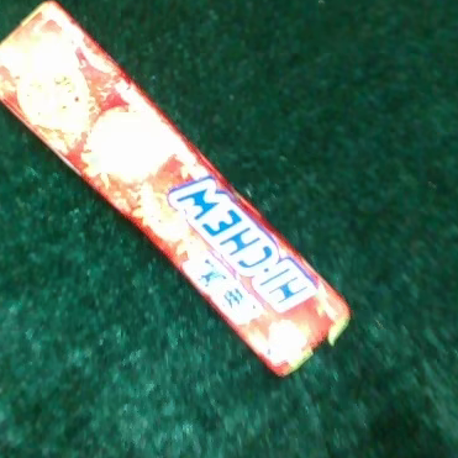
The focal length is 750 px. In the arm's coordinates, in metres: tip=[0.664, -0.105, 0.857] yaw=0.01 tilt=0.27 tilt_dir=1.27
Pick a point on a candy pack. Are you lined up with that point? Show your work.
Candy pack: pixel (164, 185)
Where the gripper would land: (172, 252)
Gap right in the image ≈ -0.003 m
Gap up in the image ≈ 0.019 m
Image right, in the arm's axes = (cos(yaw), sin(yaw)) = (cos(0.01), sin(0.01)) = (1.000, 0.010)
Image up, in the arm's axes = (-sin(yaw), cos(yaw)) = (-0.010, 1.000)
Move = gap right × image right + gap up × image up = -0.003 × (1.000, 0.010) + 0.019 × (-0.010, 1.000) = (-0.003, 0.019) m
Goal = tip + move = (0.664, -0.105) + (-0.003, 0.019) = (0.661, -0.086) m
Distance to move = √((-0.003)² + 0.019²) = 0.019 m
Lined up (within 0.02 m)? 0.019 < 0.02, so yes
